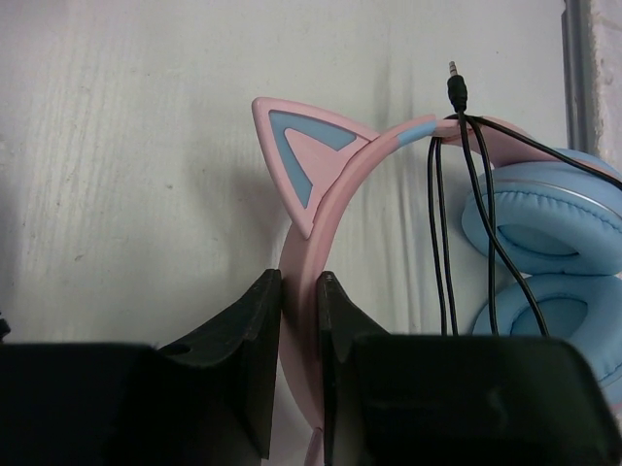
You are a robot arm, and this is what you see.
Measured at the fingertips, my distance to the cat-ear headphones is 5.2 inches.
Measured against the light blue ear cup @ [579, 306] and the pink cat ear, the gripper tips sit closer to the pink cat ear.
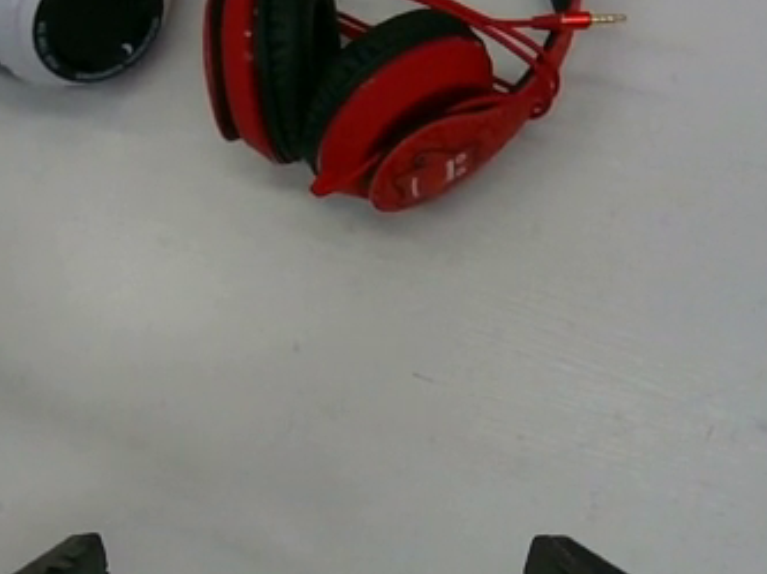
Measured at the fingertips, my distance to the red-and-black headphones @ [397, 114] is 9.8 inches.
